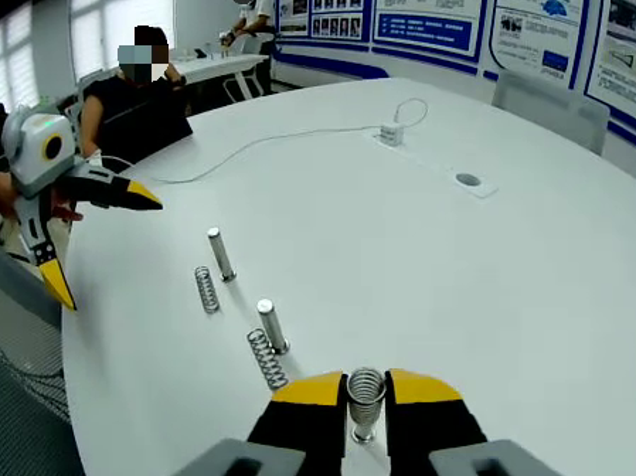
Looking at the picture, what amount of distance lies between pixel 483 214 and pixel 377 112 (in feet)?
1.448

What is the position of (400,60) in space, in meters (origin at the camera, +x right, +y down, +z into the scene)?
(0.692, -1.632, 2.305)

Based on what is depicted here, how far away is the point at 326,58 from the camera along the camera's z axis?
10.361 feet

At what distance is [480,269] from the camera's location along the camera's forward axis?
28.0 cm

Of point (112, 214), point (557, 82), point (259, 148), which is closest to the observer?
point (112, 214)

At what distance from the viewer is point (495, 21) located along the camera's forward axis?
139.2 cm

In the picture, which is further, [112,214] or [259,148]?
[259,148]

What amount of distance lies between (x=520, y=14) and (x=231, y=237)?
220.0 centimetres

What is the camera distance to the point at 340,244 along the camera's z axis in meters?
0.324

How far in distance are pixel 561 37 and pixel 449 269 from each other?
2001 millimetres

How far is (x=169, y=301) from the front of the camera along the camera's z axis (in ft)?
0.891

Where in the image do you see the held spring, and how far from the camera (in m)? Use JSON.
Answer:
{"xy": [363, 388], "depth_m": 0.108}

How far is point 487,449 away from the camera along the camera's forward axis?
0.047 metres

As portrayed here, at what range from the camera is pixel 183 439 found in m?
0.169

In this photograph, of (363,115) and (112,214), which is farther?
(363,115)

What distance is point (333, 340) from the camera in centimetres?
23.4

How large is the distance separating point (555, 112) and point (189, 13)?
4.546 meters

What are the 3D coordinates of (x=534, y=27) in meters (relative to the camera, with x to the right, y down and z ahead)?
(1.326, -1.387, 1.177)
